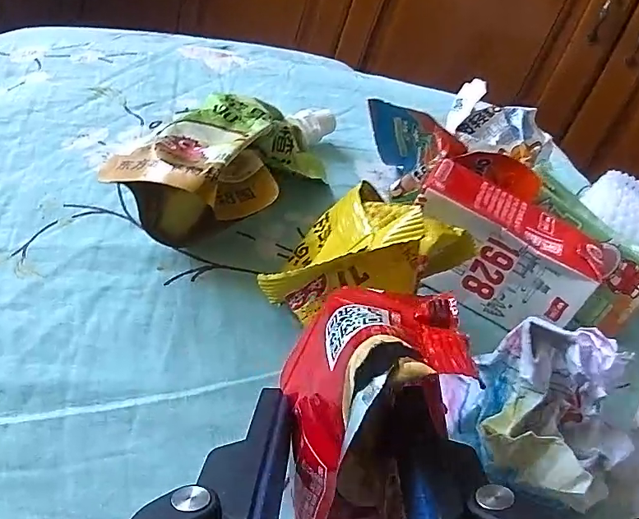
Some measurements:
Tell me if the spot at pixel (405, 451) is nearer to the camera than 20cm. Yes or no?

Yes

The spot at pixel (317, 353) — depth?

11.0cm

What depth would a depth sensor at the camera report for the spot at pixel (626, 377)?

21.6cm

